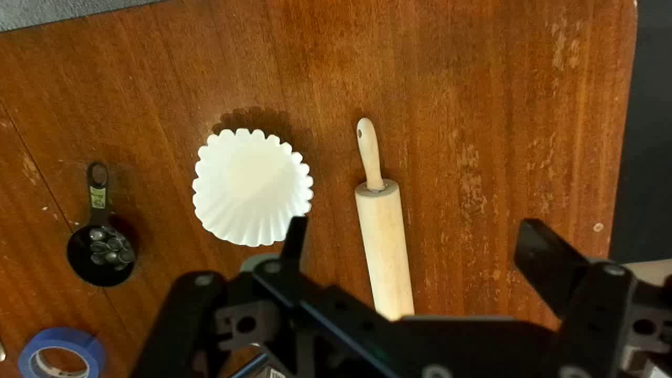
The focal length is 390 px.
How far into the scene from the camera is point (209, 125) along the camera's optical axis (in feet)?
1.553

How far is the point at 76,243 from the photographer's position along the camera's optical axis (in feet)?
1.636

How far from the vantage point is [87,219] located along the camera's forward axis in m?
0.506

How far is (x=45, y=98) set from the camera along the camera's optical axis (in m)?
0.443

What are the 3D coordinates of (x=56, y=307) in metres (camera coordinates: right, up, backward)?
(-0.405, -0.167, -0.554)

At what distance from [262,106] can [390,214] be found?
209mm

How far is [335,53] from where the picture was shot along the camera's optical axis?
45.5 cm

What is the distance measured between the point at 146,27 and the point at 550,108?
505mm

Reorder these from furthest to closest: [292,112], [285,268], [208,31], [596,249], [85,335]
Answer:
1. [596,249]
2. [85,335]
3. [292,112]
4. [208,31]
5. [285,268]

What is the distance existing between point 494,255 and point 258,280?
1.851 feet

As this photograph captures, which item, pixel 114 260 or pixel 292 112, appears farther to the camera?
pixel 114 260

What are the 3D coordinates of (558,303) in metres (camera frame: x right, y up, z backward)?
(0.075, -0.038, -0.131)

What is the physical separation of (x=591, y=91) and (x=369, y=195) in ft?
1.062

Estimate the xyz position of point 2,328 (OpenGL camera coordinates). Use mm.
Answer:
(-485, -199, -558)

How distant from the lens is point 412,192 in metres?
0.542

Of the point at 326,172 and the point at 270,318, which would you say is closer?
the point at 270,318

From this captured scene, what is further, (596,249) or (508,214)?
(596,249)

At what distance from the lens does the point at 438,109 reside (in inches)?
19.52

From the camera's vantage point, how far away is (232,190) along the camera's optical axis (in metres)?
0.502

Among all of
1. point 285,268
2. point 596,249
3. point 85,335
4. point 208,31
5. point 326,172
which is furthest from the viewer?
point 596,249

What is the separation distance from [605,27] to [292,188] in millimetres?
436

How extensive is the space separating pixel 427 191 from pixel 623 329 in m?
0.464

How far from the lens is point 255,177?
50.4cm
